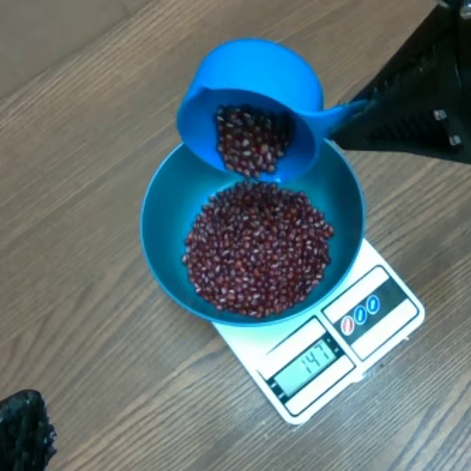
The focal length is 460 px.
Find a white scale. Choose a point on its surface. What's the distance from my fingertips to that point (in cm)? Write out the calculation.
Where the fingertips would meet: at (269, 417), depth ≈ 9.5 cm
White scale: at (308, 354), depth ≈ 38.7 cm
Forward = object depth - fingertip depth = 38.7 - 9.5 = 29.2 cm
Right of the fingertips ≈ 2.9 cm
Down from the fingertips ≈ 5.0 cm
Distance = √(forward² + right² + down²) = √(29.2² + 2.9² + 5.0²) = 29.8 cm
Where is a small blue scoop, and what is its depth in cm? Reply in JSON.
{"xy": [254, 75], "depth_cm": 23.7}
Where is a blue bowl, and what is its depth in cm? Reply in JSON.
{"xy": [185, 182], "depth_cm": 38.0}
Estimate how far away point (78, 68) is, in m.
0.522
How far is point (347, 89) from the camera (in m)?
0.491
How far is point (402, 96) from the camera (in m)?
0.203
